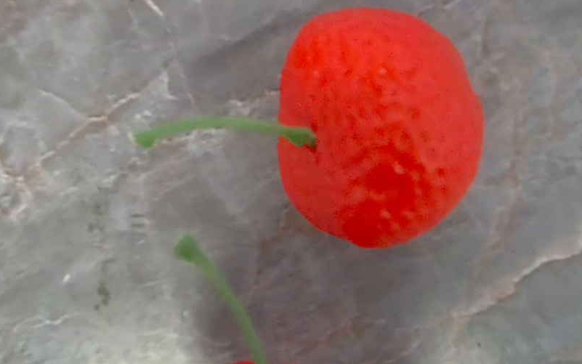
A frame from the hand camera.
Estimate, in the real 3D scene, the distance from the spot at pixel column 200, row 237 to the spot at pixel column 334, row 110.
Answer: The estimated distance from the spot at pixel column 334, row 110 to the spot at pixel column 200, row 237 is 5.0 cm.
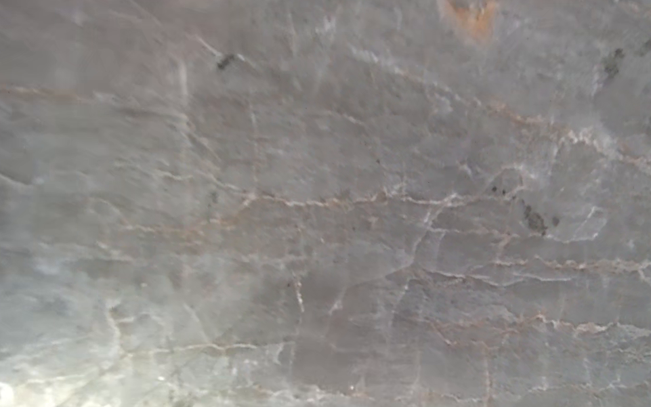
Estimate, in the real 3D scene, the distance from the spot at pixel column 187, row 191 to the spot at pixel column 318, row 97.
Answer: The estimated distance from the spot at pixel column 318, row 97 to the spot at pixel column 187, row 191 is 4.6 cm.
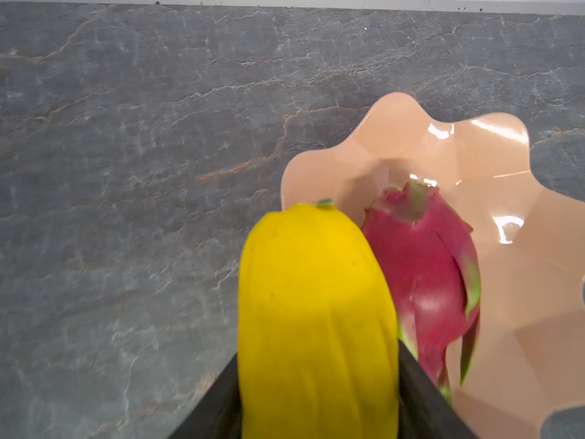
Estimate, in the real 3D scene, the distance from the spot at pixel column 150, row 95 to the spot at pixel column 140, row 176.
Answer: The estimated distance from the spot at pixel column 140, row 176 to the spot at pixel column 150, row 95 is 8.2 cm.
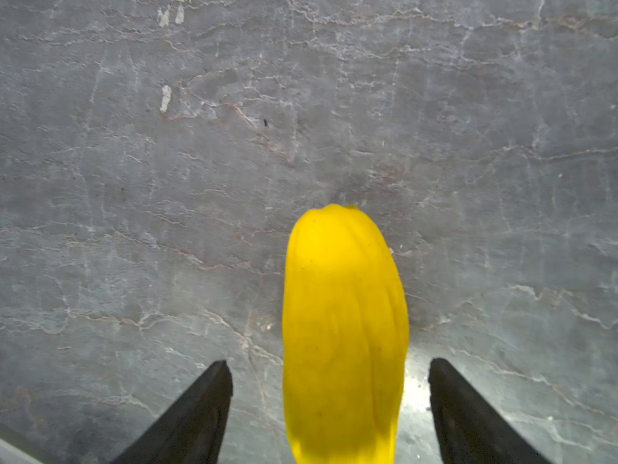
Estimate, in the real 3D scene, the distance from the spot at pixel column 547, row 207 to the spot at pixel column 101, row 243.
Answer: The estimated distance from the spot at pixel column 101, row 243 to the spot at pixel column 547, row 207 is 26.0 cm.
